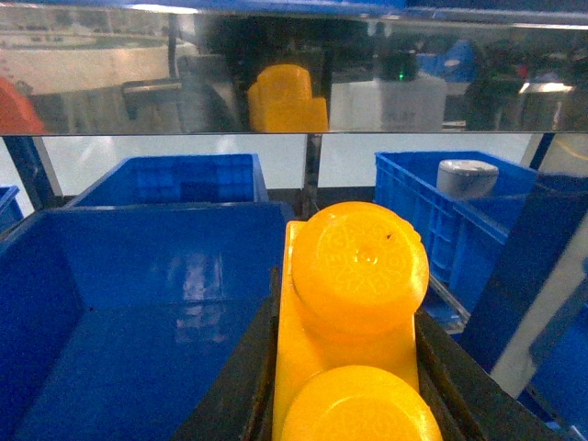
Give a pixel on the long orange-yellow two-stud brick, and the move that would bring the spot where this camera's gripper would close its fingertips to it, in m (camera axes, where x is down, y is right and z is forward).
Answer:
(354, 341), offset (0.000, 0.002, -0.026)

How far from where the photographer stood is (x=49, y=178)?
88.0 cm

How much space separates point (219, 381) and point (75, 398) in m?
0.490

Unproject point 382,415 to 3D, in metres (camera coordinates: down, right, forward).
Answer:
(0.031, 0.014, 0.061)

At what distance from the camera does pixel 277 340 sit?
0.079 metres

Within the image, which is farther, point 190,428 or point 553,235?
point 553,235

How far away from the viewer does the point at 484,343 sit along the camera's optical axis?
252 millimetres

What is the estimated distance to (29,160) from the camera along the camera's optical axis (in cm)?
85.0

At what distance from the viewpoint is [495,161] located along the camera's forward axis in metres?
0.949

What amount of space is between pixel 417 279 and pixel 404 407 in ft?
0.074

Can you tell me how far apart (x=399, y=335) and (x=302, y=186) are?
0.948 metres

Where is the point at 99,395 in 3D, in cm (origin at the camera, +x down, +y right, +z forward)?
(20.4, -24.3, 45.0)

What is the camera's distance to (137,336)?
0.537m

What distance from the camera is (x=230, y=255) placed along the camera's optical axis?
23.08 inches

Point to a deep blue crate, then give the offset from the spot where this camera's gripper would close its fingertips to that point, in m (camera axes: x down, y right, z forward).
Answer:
[120,304], offset (0.099, -0.293, 0.490)

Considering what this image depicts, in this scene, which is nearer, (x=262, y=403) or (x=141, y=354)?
(x=262, y=403)

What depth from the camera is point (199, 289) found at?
1.966ft

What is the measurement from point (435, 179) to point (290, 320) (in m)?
1.047

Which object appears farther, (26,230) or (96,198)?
(96,198)
